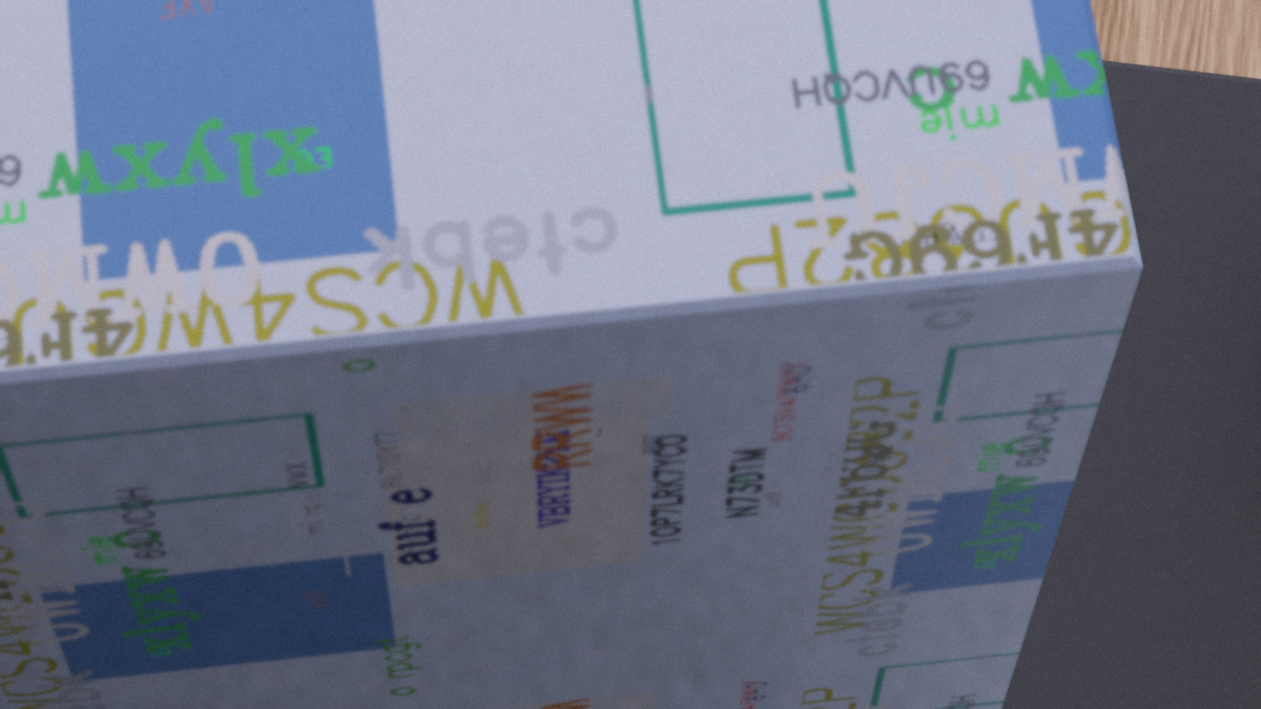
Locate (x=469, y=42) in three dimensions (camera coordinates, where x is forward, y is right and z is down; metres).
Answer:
(0.312, -0.014, -0.026)

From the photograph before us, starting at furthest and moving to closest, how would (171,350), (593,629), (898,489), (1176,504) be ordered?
(1176,504), (593,629), (898,489), (171,350)

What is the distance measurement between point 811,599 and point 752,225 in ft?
0.238

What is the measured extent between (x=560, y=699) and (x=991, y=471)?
6.6 cm

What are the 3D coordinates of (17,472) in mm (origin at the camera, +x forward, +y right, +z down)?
(316, -53, 10)

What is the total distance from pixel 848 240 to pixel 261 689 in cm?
9.8

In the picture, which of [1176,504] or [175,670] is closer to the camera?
[175,670]

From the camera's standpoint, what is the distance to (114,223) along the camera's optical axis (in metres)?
0.304

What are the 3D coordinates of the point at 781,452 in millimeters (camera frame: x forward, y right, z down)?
(332, 14, 9)

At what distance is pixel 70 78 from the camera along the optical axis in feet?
1.016

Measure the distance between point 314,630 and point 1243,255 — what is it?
0.761ft

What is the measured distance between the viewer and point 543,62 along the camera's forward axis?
311 mm

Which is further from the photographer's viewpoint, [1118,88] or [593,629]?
[1118,88]

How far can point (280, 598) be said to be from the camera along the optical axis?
35.0 centimetres

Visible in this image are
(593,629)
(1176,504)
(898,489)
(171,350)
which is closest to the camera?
(171,350)

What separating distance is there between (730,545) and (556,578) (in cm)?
1.7

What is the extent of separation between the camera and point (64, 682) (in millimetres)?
364

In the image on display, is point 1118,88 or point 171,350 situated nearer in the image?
point 171,350

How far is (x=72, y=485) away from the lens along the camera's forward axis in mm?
320

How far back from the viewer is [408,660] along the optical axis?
0.370 m

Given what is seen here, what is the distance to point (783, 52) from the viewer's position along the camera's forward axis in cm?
31.2

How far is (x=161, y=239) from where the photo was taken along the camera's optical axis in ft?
0.996
